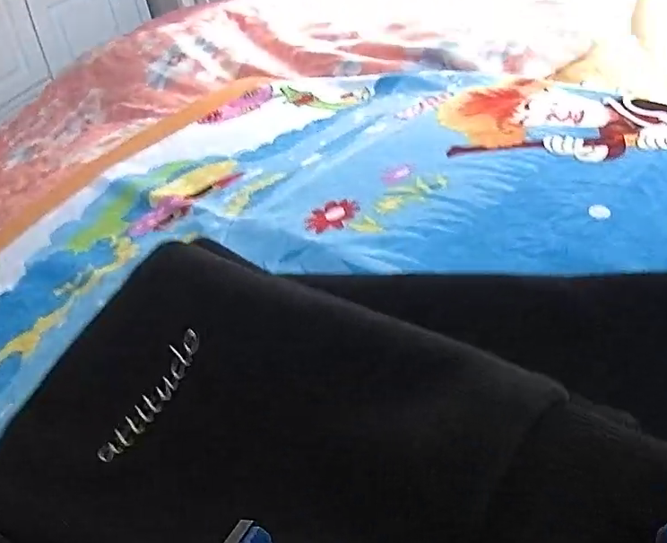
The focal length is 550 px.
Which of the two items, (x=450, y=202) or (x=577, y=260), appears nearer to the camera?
(x=577, y=260)

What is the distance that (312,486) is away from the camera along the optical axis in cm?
15.2

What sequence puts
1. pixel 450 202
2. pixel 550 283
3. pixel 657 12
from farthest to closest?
pixel 657 12 > pixel 450 202 > pixel 550 283

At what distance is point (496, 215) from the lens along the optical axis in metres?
0.295

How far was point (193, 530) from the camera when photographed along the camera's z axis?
0.156m

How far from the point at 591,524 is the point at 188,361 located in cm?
15.5

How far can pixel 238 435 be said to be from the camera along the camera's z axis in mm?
176

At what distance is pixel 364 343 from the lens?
0.172m

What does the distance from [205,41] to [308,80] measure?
426 millimetres

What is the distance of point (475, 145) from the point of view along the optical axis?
375mm

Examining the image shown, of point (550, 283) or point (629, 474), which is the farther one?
point (550, 283)

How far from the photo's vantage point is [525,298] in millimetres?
194

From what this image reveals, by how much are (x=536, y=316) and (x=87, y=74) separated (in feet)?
4.287

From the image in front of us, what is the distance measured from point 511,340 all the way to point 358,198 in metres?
0.185

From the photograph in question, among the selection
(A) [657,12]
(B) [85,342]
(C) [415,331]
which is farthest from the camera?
(A) [657,12]

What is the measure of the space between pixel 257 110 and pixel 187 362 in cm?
46.9

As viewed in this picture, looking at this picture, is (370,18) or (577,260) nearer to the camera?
(577,260)

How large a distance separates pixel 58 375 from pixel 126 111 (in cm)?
76.6

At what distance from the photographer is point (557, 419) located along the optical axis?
12.9 centimetres

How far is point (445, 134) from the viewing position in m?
0.404

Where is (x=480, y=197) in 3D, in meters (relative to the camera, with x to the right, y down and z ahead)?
(0.084, -0.045, 0.316)

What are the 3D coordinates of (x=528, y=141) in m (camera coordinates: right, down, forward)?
(0.131, -0.095, 0.364)

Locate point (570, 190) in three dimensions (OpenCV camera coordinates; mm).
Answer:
(134, -51, 299)
